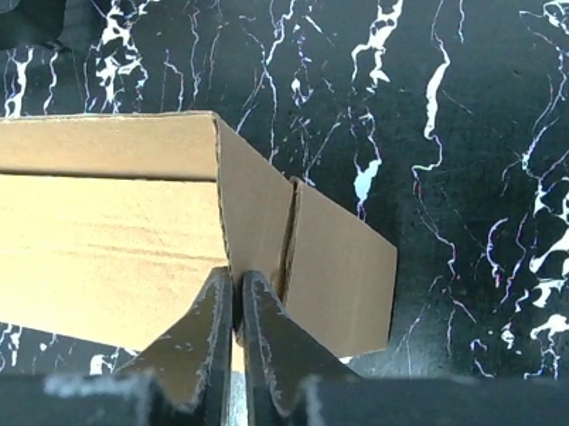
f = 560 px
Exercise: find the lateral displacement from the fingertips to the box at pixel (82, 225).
5.9 cm left

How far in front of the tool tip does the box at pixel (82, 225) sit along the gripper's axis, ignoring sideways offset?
4.9 cm

